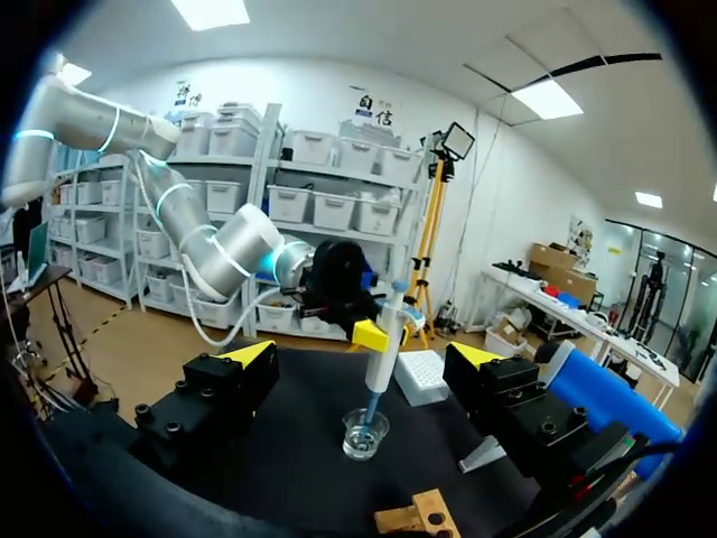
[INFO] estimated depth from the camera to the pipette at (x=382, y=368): 252 mm
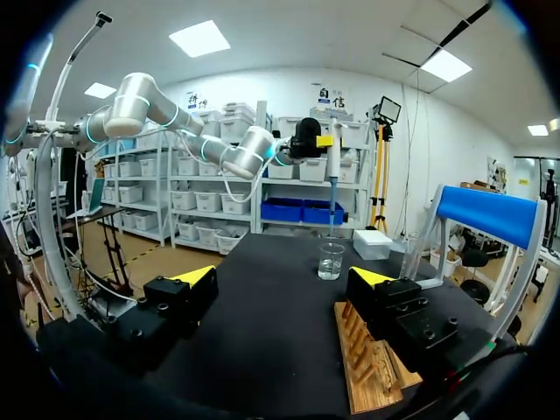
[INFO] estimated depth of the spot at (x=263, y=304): 336 mm
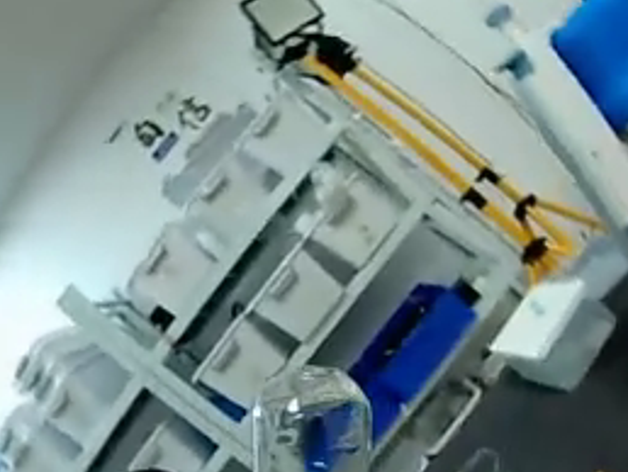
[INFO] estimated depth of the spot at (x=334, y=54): 1926 mm
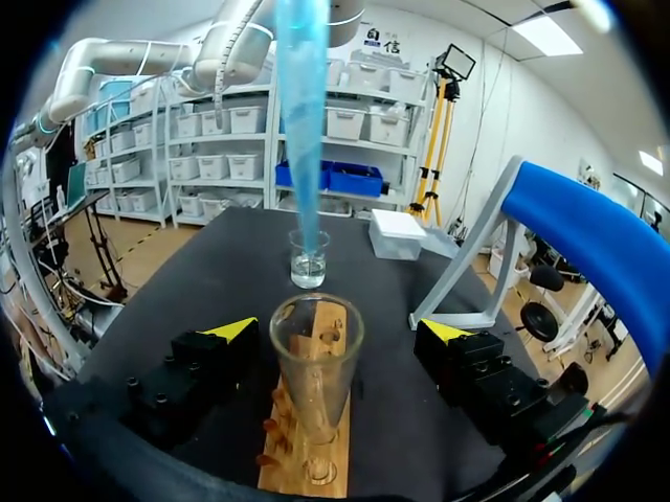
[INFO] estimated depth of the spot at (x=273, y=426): 117 mm
